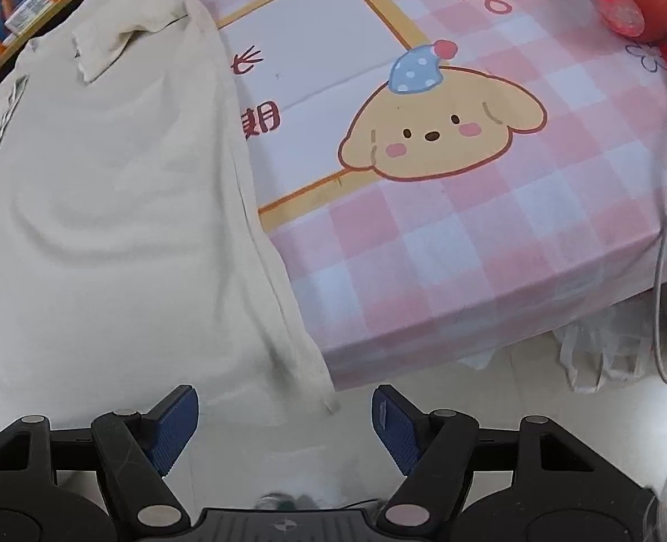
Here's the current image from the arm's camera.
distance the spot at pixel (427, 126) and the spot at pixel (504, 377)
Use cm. approx. 78 cm
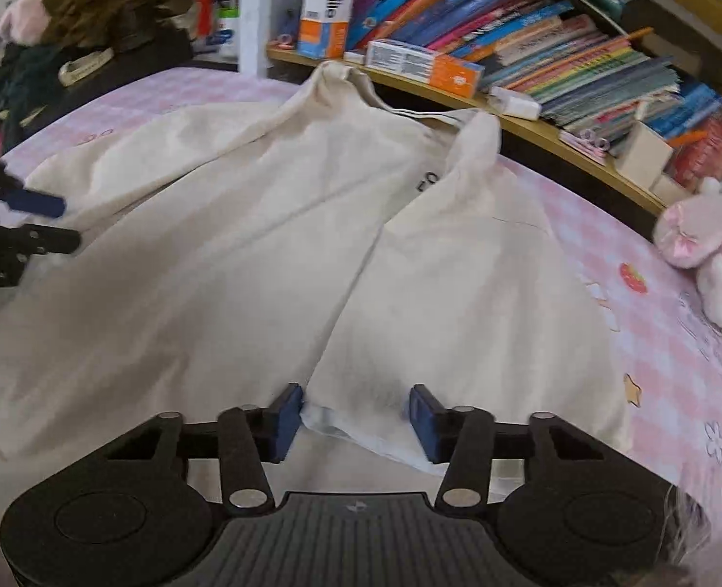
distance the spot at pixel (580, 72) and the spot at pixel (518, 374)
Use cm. approx. 42 cm
